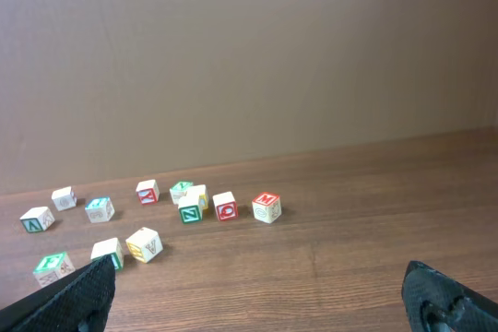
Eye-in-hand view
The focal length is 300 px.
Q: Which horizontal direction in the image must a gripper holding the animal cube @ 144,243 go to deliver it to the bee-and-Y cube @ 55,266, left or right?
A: Left
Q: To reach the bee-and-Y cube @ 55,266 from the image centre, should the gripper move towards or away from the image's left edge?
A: Towards
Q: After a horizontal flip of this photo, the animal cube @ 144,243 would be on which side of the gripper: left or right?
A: Right
